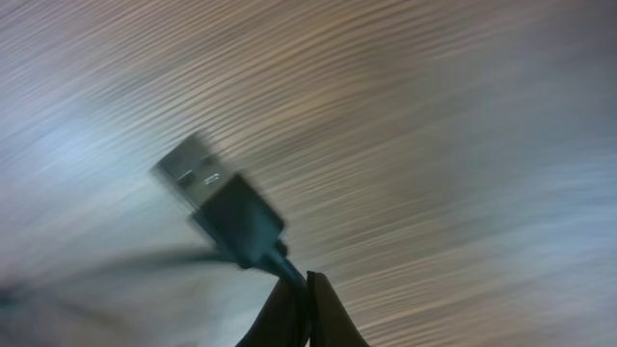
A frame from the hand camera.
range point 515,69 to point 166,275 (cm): 20.8
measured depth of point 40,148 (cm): 16.2
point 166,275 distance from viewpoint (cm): 17.7
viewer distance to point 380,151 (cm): 15.4
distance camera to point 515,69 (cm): 14.2
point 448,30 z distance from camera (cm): 13.9
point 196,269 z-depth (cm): 17.5
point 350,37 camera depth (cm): 14.2
